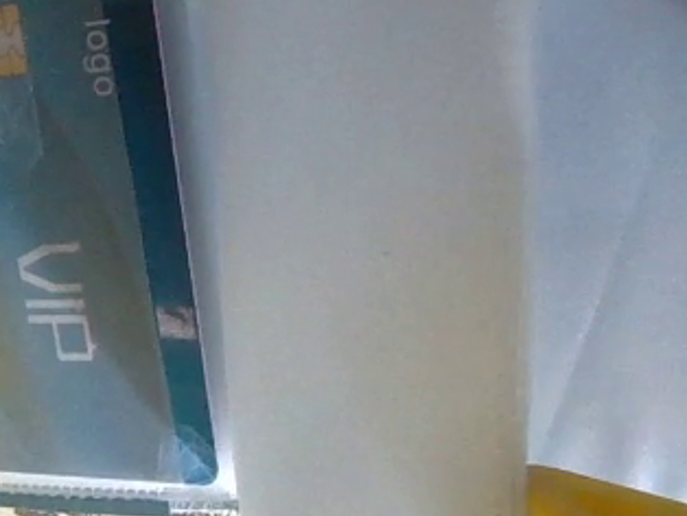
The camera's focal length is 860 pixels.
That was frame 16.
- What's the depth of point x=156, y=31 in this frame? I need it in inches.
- The camera's distance to point x=156, y=31 comes out to 4.8 inches.
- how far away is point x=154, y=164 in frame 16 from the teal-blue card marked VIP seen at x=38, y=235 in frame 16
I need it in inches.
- The teal-blue card marked VIP seen at x=38, y=235 in frame 16 and point x=154, y=164 in frame 16 sit about 1.0 inches from each other.
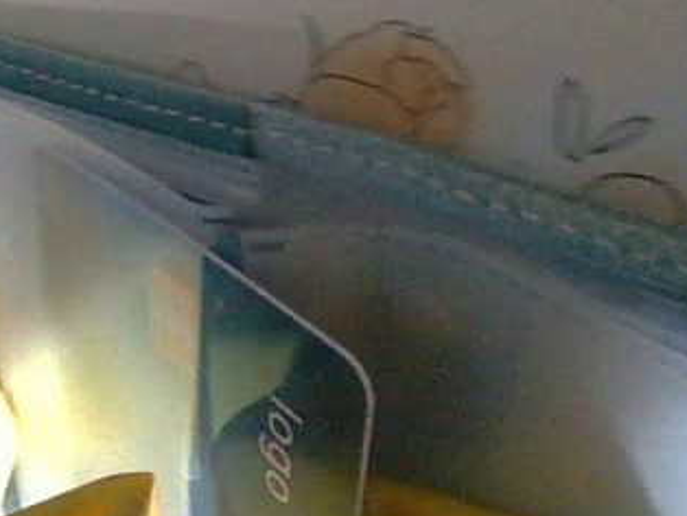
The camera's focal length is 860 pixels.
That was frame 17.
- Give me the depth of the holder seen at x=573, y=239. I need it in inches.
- The estimated depth of the holder seen at x=573, y=239 from the camera is 3.2 inches.
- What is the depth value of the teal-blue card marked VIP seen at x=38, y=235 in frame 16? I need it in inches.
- The teal-blue card marked VIP seen at x=38, y=235 in frame 16 has a depth from the camera of 5.3 inches.
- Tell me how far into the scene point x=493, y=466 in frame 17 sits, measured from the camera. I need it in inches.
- In camera coordinates, point x=493, y=466 in frame 17 has a depth of 3.7 inches.
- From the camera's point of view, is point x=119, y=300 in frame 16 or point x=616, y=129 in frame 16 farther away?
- Between point x=616, y=129 in frame 16 and point x=119, y=300 in frame 16, the object deeper in the scene is point x=119, y=300 in frame 16.
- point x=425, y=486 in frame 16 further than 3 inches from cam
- Yes
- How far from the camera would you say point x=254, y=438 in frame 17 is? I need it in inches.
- The scene depth at point x=254, y=438 in frame 17 is 3.7 inches.
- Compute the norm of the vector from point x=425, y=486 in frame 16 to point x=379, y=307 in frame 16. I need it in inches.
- The actual distance between point x=425, y=486 in frame 16 and point x=379, y=307 in frame 16 is close to 0.9 inches.
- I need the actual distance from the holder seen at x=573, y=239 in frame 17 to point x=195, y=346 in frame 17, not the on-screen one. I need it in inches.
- The distance from the holder seen at x=573, y=239 in frame 17 to point x=195, y=346 in frame 17 is 1.7 inches.
